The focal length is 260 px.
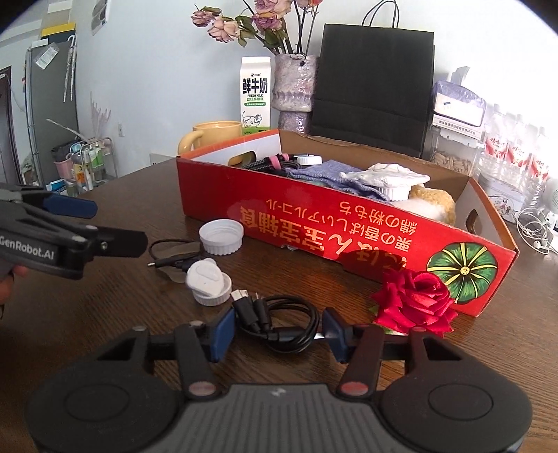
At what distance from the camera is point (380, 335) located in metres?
0.085

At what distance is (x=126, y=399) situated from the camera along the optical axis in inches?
1.78

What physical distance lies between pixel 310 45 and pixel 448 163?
0.458m

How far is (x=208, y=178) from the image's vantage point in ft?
0.775

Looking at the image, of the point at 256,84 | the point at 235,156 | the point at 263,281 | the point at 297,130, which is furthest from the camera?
the point at 297,130

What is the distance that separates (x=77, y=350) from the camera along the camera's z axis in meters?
0.131

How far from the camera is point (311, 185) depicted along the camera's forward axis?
0.617 feet

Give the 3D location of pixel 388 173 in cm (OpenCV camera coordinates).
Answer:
(11.1, -8.0, 24.0)

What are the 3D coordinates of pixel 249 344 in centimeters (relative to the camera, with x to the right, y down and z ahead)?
(-1.8, 5.6, 15.0)

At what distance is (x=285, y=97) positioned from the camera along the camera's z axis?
0.534m

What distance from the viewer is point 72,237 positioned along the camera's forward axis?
3.37 inches

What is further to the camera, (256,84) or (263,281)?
(256,84)

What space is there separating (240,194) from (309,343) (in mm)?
144

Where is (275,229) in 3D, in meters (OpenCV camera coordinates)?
(-0.004, -0.020, 0.231)

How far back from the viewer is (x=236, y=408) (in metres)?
0.049

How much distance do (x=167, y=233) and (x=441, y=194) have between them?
297mm

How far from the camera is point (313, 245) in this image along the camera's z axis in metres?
0.219

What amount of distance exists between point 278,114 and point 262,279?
55.6cm

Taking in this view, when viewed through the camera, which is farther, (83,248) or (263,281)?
(263,281)

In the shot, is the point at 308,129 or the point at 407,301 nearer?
the point at 407,301

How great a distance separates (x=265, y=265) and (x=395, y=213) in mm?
114

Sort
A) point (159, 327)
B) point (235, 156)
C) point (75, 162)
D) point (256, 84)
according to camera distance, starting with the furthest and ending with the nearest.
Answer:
point (75, 162) > point (256, 84) > point (235, 156) > point (159, 327)

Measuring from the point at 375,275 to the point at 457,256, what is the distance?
0.231 feet
